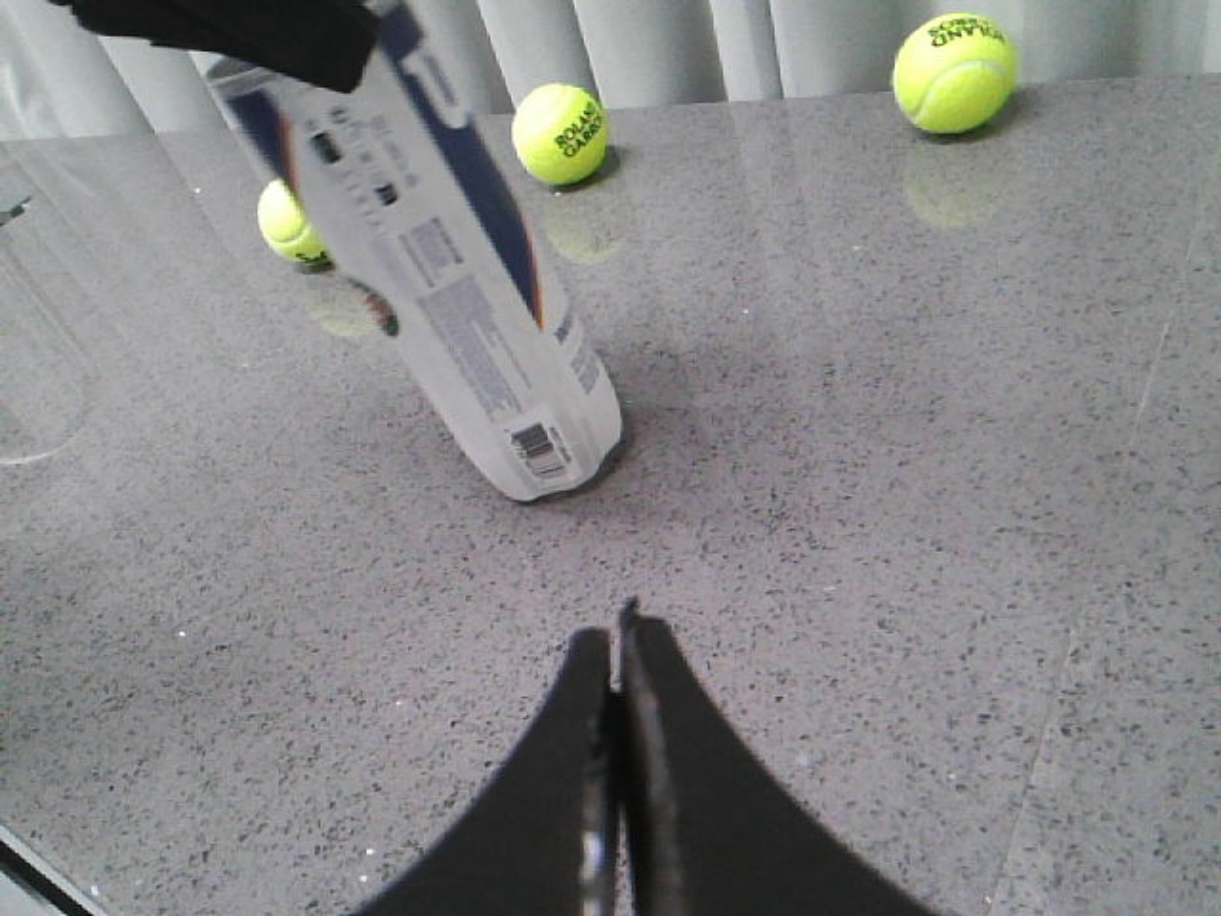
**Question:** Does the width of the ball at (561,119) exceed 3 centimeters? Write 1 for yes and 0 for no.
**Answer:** 1

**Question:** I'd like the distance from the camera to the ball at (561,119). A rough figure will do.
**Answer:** Approx. 64 centimeters.

